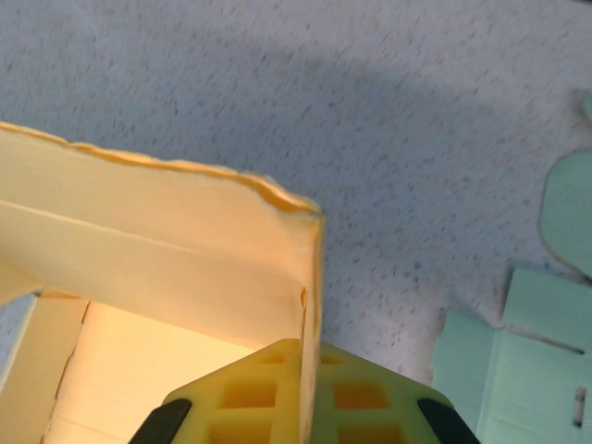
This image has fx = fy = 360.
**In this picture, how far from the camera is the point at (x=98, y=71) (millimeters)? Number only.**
306

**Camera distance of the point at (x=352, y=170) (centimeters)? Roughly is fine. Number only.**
25

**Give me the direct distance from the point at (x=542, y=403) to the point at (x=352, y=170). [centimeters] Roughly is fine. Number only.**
18

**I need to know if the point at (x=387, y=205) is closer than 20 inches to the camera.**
Yes.

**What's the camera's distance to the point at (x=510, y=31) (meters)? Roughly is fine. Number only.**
0.28

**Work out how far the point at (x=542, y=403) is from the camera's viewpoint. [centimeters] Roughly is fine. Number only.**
20

